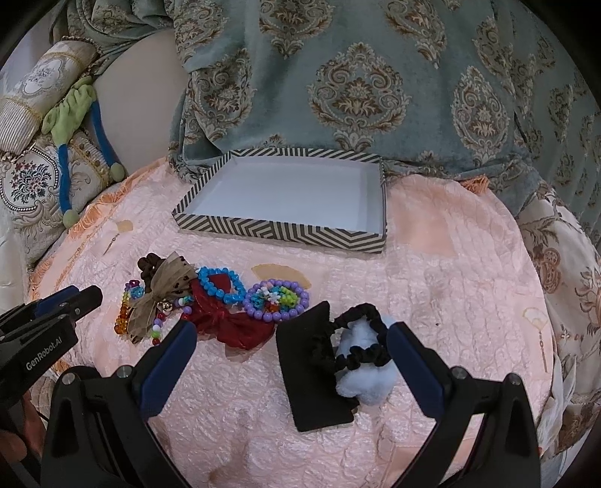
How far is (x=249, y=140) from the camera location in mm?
471

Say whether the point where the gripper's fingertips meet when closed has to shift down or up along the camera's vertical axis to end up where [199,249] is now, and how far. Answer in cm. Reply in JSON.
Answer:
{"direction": "up", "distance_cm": 4.7}

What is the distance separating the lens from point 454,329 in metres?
0.19

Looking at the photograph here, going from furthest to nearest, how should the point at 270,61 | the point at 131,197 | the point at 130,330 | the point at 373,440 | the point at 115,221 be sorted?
the point at 131,197 → the point at 115,221 → the point at 270,61 → the point at 130,330 → the point at 373,440

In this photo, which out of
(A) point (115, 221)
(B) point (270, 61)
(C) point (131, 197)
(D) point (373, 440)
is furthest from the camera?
(C) point (131, 197)

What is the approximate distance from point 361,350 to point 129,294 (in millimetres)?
289

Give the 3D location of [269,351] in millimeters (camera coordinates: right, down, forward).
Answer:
(-20, 91, 207)

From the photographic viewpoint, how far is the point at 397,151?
1.320 ft

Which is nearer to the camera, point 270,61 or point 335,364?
point 335,364

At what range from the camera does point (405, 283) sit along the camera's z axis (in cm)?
25.1

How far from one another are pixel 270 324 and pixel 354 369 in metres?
0.10

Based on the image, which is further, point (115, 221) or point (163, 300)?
point (115, 221)

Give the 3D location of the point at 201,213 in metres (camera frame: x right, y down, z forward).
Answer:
(-0.155, -0.075, 0.378)

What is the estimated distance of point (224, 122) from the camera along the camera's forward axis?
1.521 feet

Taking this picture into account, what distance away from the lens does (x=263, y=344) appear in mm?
212

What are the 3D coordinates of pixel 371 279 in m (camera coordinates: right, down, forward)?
(0.096, 0.027, 0.261)

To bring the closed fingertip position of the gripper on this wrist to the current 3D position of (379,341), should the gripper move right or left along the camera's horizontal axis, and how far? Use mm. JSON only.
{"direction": "right", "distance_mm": 69}

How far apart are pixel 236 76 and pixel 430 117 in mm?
448

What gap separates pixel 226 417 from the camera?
0.16 meters

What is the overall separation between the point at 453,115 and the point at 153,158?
872 mm

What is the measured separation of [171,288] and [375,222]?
0.29 metres

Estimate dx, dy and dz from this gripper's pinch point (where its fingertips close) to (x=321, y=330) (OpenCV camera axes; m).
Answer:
(0.024, 0.024, 0.051)

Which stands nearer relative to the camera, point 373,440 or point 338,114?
point 373,440

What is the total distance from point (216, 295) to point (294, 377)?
118mm

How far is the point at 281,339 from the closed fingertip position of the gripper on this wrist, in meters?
0.07

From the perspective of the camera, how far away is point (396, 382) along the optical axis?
0.17 metres

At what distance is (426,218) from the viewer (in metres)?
0.33
